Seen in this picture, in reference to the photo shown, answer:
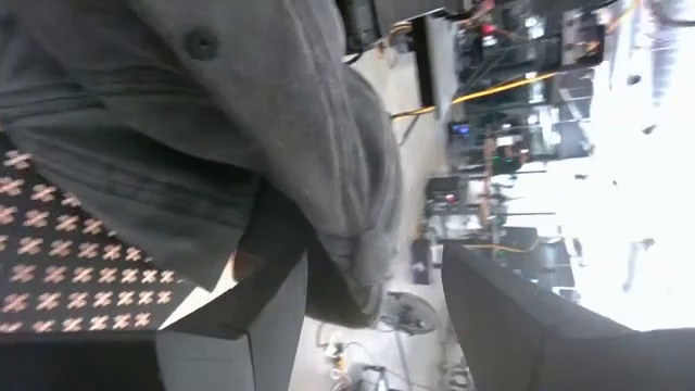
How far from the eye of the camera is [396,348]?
11.819 ft

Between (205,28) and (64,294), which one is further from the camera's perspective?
(64,294)

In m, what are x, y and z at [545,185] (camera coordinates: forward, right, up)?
(4.818, 2.782, 0.182)

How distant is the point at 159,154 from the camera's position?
15.7 cm

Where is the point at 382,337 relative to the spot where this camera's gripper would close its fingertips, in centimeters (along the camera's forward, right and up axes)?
(317.7, 35.4, -128.1)

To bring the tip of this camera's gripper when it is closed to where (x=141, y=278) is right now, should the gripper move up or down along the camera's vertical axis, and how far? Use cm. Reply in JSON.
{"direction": "down", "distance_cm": 2.4}

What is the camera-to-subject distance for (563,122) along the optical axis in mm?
4784

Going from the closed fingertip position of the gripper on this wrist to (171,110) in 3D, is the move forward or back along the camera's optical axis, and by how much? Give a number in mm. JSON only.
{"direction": "forward", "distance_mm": 26}

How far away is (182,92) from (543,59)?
12.77 inches

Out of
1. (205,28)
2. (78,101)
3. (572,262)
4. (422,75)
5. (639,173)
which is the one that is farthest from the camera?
(572,262)

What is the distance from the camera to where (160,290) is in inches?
7.74

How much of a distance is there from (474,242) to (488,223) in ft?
1.277

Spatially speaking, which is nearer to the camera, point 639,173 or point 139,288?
point 139,288

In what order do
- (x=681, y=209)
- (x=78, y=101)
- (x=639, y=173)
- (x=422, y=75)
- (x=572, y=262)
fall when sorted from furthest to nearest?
(x=572, y=262) → (x=639, y=173) → (x=681, y=209) → (x=422, y=75) → (x=78, y=101)

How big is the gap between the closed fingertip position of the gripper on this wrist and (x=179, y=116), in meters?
0.094

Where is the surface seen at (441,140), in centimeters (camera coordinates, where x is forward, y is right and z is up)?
(592.6, 164.4, 97.3)

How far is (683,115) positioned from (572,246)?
1.784 m

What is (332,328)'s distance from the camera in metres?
2.476

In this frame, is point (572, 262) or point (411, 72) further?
point (572, 262)

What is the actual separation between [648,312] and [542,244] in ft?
3.928

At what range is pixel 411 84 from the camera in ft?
12.748

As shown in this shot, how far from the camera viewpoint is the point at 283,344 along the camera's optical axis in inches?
3.06

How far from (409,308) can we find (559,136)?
11.542 feet

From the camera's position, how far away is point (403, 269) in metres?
4.067

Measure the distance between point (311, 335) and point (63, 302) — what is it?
2.215 meters

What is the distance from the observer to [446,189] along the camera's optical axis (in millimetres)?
5033

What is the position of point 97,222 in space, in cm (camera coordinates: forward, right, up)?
(16.8, -11.9, -1.1)
